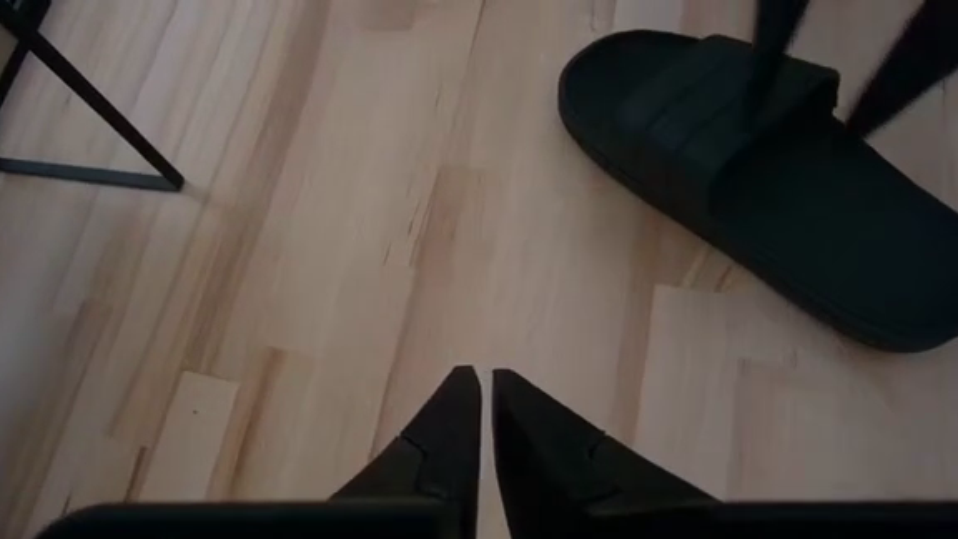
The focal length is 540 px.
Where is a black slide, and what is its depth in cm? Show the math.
Position in the image: (770, 177)
Endpoints: (728, 253), (837, 92)
Apparent size = √((837 - 728)² + (253 - 92)²) = 194 px
Real size ≈ 9.8 cm
Depth = focal length · real size / apparent size = 540 · 9.8 / 194 = 27.3 cm
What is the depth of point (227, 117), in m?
0.396
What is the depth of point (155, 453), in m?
0.330
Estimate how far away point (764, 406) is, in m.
0.277
